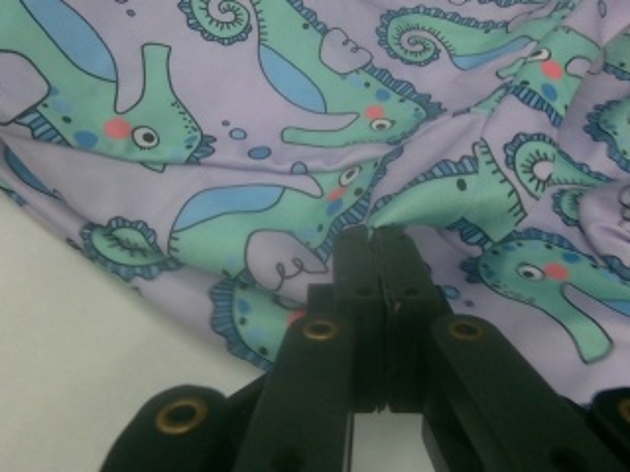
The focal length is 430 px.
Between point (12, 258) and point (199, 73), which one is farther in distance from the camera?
point (199, 73)

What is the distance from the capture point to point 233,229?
0.377 feet

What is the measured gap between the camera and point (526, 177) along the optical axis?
130 mm

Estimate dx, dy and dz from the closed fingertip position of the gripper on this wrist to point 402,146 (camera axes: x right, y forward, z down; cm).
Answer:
(1.5, 2.5, -3.5)

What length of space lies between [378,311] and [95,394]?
0.292 feet

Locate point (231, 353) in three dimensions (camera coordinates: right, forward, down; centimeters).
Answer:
(-2.1, 11.0, 3.0)

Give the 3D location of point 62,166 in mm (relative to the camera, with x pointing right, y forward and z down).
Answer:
(-76, 128, -21)

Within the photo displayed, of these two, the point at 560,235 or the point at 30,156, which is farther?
the point at 560,235

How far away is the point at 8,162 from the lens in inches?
5.30

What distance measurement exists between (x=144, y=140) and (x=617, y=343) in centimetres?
15.3

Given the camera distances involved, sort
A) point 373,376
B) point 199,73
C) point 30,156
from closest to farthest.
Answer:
point 373,376
point 30,156
point 199,73

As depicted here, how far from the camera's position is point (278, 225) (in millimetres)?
119

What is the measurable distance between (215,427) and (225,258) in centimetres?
5.9

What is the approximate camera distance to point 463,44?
0.197 metres

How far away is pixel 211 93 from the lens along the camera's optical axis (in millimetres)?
155

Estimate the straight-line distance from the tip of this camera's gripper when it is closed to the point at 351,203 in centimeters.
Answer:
2.2

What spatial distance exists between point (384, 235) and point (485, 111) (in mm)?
72

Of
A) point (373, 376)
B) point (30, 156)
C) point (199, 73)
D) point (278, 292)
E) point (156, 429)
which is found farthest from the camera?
point (199, 73)

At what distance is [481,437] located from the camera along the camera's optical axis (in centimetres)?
5.3

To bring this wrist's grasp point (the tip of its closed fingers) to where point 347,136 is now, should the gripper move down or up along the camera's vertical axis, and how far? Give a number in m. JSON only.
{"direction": "up", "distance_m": 0.044}

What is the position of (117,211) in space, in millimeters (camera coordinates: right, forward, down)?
(-56, 122, -7)

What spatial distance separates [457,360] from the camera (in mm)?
63

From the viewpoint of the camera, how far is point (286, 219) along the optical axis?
12.2 cm

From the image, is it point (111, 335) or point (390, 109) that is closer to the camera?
point (111, 335)

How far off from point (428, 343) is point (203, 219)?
7.1 cm

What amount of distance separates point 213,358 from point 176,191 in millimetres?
49

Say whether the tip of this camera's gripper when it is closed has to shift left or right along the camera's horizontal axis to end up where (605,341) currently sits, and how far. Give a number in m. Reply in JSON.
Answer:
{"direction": "right", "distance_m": 0.069}
